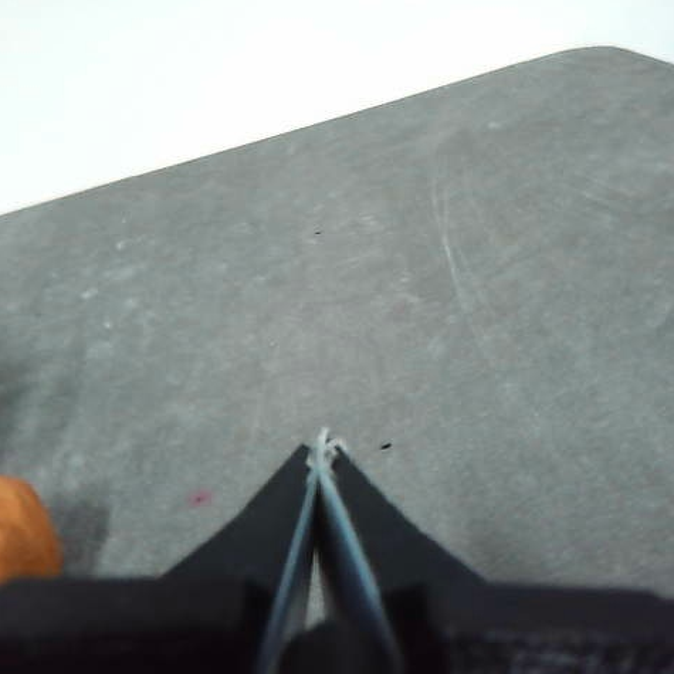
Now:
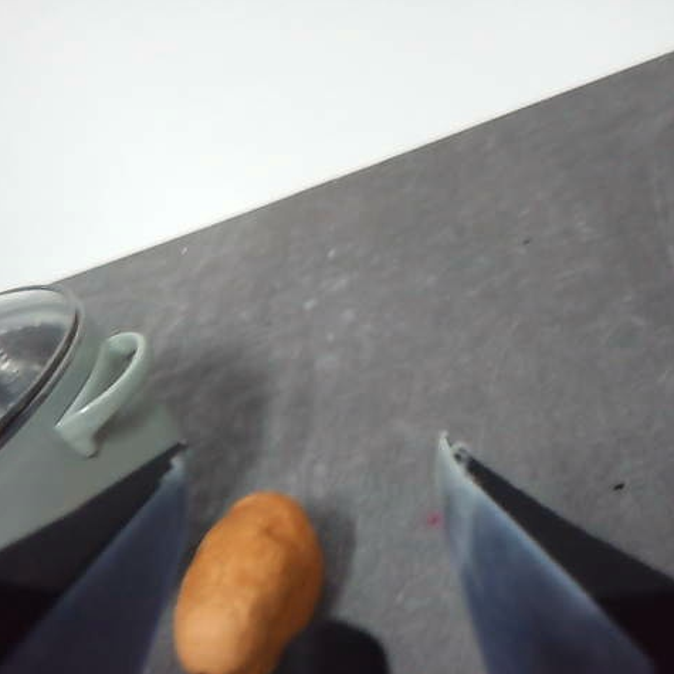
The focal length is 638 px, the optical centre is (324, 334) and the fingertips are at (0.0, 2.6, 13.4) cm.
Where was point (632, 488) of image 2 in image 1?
[398, 447]
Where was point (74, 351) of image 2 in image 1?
out of view
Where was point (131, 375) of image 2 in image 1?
out of view
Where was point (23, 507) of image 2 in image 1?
out of view
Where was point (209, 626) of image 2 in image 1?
out of view
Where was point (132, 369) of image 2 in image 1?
out of view
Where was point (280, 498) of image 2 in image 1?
[6, 480]
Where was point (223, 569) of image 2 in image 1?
out of view
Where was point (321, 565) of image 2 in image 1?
[59, 557]
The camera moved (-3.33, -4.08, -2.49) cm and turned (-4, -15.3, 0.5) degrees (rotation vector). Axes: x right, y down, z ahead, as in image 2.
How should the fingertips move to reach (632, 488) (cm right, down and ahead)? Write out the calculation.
Same point in image 1: (398, 447)
Lens distortion: small
With the camera's turn undone = (398, 447) rotated by (4, 15.3, -0.5) degrees = (580, 406)
Shift in y = 406 − 488 = -82 px
Pixels from centre = 406 − 334 = 72 px
Depth = (focal length × move down − pixels from centre × move ahead) ÷ shift = (638 × (-4.08) − 72 × (-2.49)) ÷ (-82) = (-2603.04 − (-179.28)) ÷ (-82) = -2423.76 ÷ (-82) = 29.6 cm
Right of the camera = (x − centre x) × depth ÷ focal length = (632 − 324) × 29.6 ÷ 638 = 14.3 cm
Down from the camera = (y − centre y) × depth ÷ focal length = (488 − 334) × 29.6 ÷ 638 = 7.1 cm
Offset = (right, down, depth) − fingertips = (14.3, 7.1, 29.6) − (0.0, 2.6, 13.4) = (14.3, 4.5, 16.2) cm
If I closed now, would that point be between the fingertips? no
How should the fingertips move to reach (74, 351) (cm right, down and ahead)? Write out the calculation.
Same point in image 1: out of view, so can't triangulate
Depth by eye ≈ 33.8 cm
Right of the camera = (x − centre x) × depth ÷ focal length = (74 − 324) × 33.8 ÷ 638 = -13.2 cm
Down from the camera = (y − centre y) × depth ÷ focal length = (351 − 334) × 33.8 ÷ 638 = 0.9 cm
Offset = (right, down, depth) − fingertips = (-13.2, 0.9, 33.8) − (0.0, 2.6, 13.4) = (-13.2, -1.7, 20.4) cm
If I closed now, would that point be between the fingertips? no
